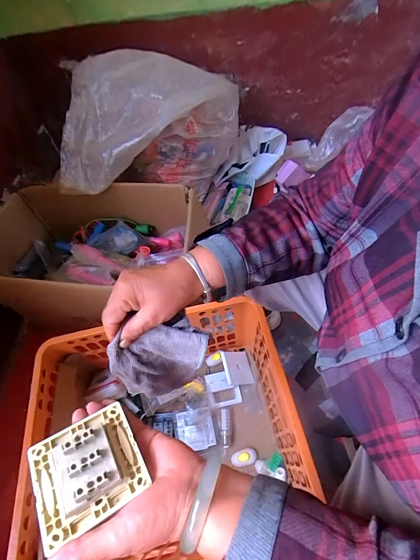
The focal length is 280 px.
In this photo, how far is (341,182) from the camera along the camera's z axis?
30.1cm

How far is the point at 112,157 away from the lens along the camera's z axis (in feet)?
2.420

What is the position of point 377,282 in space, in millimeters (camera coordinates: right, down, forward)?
(144, 2, 244)

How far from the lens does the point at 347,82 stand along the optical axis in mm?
1024

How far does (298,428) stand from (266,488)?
236 millimetres

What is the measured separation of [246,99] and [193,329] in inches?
42.14

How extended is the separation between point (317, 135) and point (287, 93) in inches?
9.19

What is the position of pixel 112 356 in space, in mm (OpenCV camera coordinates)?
(-110, 86, 319)

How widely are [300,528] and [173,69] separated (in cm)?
95.0

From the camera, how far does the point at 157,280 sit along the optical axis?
11.53 inches

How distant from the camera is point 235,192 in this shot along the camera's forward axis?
3.553 feet

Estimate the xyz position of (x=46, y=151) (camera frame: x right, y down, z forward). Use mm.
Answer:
(-711, -557, 1227)

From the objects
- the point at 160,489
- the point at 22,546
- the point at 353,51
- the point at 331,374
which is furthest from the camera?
the point at 353,51

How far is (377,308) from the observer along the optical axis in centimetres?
24.6

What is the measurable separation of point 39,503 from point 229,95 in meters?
0.909

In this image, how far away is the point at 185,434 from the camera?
2.244ft

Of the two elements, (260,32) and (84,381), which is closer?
(84,381)

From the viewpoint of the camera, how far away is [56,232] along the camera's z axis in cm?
96.2

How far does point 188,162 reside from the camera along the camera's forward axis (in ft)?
2.913

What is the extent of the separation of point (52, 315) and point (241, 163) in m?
0.815

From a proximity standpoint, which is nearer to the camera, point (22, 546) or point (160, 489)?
point (160, 489)

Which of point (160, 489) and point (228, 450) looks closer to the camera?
point (160, 489)

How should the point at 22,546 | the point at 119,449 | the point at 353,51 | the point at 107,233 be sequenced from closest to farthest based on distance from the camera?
the point at 119,449
the point at 22,546
the point at 107,233
the point at 353,51
